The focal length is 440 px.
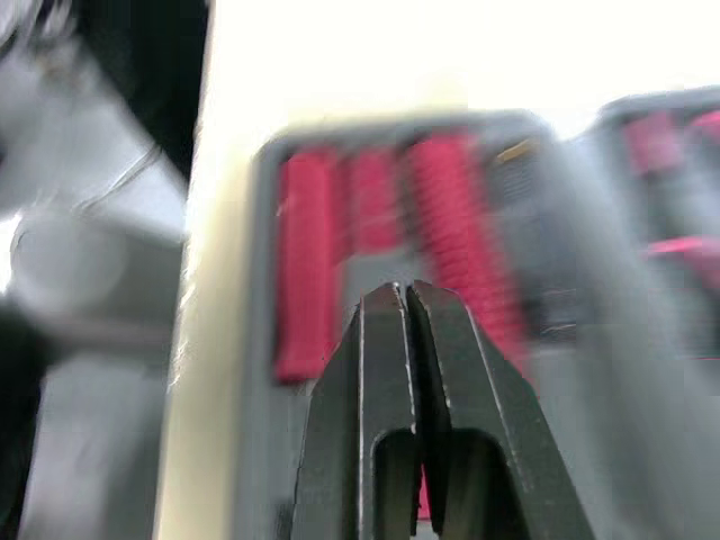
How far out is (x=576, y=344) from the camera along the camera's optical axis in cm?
13.1

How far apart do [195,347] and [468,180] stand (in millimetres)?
113

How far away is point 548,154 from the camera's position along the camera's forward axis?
16.0cm

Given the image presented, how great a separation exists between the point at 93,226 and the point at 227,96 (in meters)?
0.132

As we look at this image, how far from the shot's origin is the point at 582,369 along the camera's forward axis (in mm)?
128

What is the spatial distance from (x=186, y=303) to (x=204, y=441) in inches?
2.04

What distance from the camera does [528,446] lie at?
56 mm

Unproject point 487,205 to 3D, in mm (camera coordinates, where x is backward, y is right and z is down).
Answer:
(-157, 44, -22)

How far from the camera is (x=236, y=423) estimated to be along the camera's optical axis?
131mm

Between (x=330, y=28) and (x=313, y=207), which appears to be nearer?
(x=313, y=207)

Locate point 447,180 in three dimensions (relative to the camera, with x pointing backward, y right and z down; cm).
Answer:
(-15.6, 3.0, -3.1)

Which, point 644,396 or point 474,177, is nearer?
point 644,396

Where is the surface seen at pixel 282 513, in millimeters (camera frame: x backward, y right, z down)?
(-118, -21, 66)

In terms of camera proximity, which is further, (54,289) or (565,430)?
(54,289)

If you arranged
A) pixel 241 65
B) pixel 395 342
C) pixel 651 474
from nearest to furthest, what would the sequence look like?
1. pixel 395 342
2. pixel 651 474
3. pixel 241 65

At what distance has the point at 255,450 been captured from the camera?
12.4 centimetres

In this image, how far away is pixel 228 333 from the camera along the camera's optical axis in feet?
0.509

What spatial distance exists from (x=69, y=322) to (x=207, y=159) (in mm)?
142

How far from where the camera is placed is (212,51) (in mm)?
235

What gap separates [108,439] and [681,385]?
39.22 inches

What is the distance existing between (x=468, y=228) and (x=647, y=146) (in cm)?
7.5

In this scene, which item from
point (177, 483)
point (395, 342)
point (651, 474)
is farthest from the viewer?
point (177, 483)

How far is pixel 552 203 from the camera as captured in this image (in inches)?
6.06
